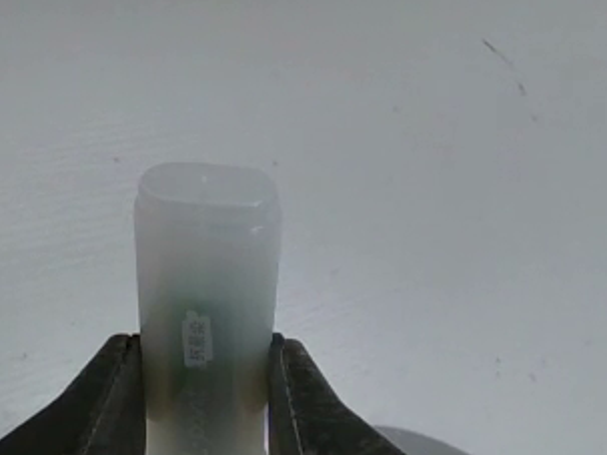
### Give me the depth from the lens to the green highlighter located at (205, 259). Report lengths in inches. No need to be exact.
The depth is 5 inches.

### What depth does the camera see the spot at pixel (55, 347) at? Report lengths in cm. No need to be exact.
Depth: 29 centimeters.

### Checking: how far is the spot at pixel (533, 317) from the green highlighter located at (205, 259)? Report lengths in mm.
It's about 292 millimeters.

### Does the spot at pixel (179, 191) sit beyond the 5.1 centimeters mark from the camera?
yep

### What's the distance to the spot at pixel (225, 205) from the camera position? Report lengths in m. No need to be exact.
Roughly 0.12 meters.

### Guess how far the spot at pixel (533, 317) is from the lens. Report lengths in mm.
The camera is 387 millimeters from the spot at pixel (533, 317).

